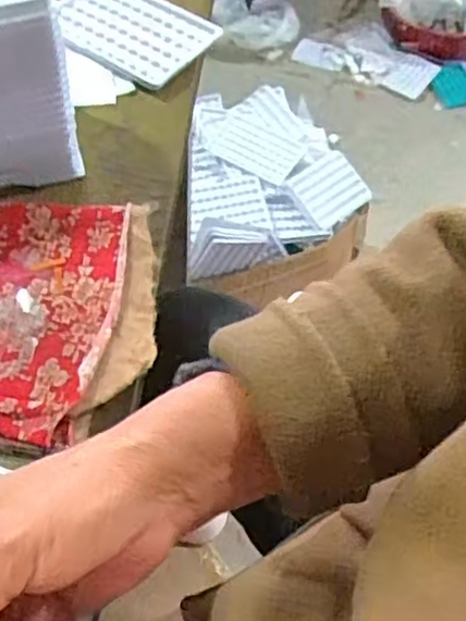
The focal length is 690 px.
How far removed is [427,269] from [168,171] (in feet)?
0.864

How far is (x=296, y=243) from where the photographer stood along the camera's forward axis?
1034 mm

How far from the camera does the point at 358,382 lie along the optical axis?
0.280 meters

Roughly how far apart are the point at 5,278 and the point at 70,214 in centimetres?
6.1

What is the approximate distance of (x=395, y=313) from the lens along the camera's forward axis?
30.2 cm

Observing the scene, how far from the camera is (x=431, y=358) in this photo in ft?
0.961

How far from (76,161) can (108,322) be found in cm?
14.2

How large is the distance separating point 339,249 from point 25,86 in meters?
0.689

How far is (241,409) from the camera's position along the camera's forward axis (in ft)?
0.912

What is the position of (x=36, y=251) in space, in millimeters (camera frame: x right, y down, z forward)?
(-126, -36, 445)

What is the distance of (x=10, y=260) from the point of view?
44.2 centimetres

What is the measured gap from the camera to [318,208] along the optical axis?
1042 millimetres

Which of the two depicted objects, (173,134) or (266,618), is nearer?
(266,618)

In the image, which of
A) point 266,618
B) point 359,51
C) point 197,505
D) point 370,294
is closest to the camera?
point 197,505

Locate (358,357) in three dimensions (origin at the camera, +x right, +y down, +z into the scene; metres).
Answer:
(0.051, 0.020, 0.283)

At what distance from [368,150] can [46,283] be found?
4.204 ft

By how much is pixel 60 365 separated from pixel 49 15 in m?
0.195

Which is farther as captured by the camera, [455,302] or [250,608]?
[250,608]

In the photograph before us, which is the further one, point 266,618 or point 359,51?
point 359,51

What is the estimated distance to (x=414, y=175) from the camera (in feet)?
5.242

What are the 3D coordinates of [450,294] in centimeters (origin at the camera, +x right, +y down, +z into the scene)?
(9.2, -0.6, 29.7)

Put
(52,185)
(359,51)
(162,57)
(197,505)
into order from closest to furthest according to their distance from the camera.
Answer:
1. (197,505)
2. (52,185)
3. (162,57)
4. (359,51)

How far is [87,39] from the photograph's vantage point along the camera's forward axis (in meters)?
0.582
